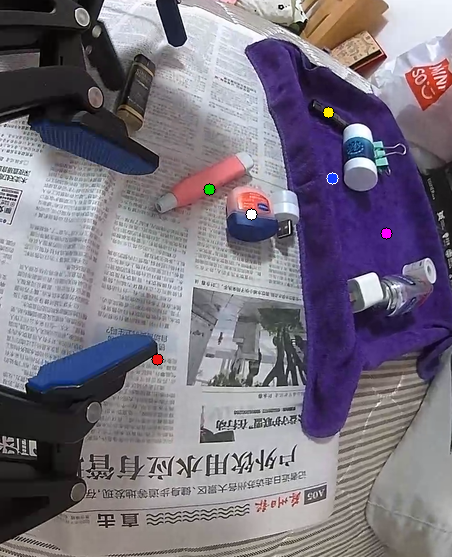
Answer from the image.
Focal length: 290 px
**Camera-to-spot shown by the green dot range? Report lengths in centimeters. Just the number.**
19.2

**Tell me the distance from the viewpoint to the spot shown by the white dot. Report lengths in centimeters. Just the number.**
18.9

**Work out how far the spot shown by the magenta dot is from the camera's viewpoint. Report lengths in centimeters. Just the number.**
28.6

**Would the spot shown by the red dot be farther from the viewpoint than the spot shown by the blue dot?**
no

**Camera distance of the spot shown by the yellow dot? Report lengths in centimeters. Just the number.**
28.4

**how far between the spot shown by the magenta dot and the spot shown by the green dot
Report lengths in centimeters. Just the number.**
21.1

